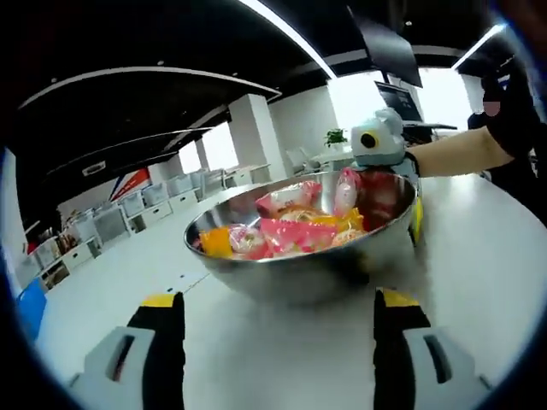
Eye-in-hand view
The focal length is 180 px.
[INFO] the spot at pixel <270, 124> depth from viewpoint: 4.2 m
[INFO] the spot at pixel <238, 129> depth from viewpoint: 4.1 m
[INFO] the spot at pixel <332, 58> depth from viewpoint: 2.6 m
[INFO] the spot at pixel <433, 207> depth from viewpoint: 0.2 m
